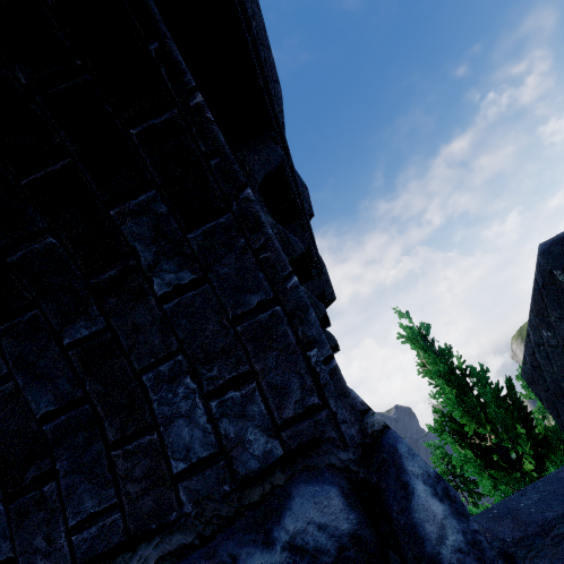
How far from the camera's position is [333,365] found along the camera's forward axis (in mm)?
1125

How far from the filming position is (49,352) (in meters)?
1.19

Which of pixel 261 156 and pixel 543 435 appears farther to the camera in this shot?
pixel 543 435

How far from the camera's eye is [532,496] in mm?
1775

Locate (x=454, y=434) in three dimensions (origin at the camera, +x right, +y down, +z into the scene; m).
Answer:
(3.65, 3.20, 7.60)

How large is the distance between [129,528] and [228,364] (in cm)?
53

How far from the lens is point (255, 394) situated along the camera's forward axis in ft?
3.70

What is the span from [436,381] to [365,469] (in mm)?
7252

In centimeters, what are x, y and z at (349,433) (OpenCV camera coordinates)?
(20, 44, 105)

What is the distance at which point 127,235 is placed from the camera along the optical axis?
3.79 feet

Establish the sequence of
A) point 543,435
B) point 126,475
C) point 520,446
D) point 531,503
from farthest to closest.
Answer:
point 543,435 > point 520,446 > point 531,503 > point 126,475

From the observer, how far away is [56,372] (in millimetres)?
1187

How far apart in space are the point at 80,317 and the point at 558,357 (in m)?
2.44

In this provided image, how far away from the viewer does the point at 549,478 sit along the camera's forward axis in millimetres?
1873

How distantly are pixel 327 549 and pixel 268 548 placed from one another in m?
0.16

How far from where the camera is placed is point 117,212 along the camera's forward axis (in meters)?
1.13

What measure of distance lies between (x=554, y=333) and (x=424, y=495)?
1565mm

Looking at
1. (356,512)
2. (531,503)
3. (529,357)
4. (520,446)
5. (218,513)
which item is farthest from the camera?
(520,446)

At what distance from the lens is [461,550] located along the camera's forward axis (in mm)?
918

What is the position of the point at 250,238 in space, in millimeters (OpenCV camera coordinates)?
(-99, -143, 1167)

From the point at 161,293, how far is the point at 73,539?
0.75 meters

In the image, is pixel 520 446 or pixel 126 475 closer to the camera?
pixel 126 475

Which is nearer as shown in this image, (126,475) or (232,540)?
(232,540)
